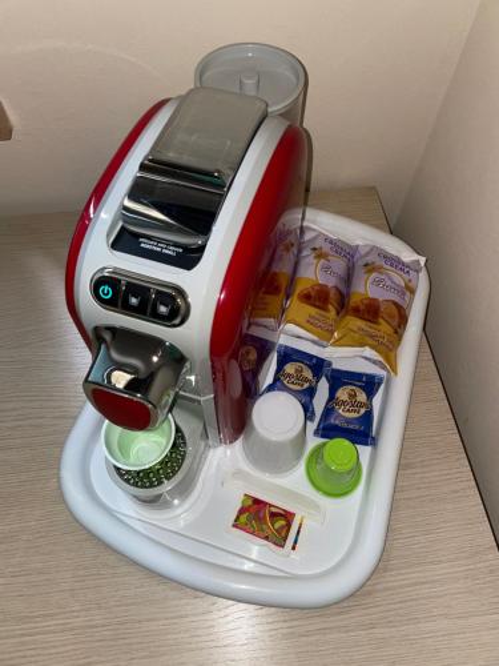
**Edge to edge, how wide is the white plastic tray?
(A) 453 millimeters (B) 734 millimeters (C) 280 millimeters**
(C)

**Range to the yellow snack packet near (378, 303)?
(A) 1580 millimeters (B) 932 millimeters**
(B)

**Need the white paper cup's length.
(A) 159 millimeters (B) 336 millimeters (C) 712 millimeters (D) 75 millimeters**
(D)

**width of the white paper cup?
(A) 32 millimeters (B) 53 millimeters**
(B)

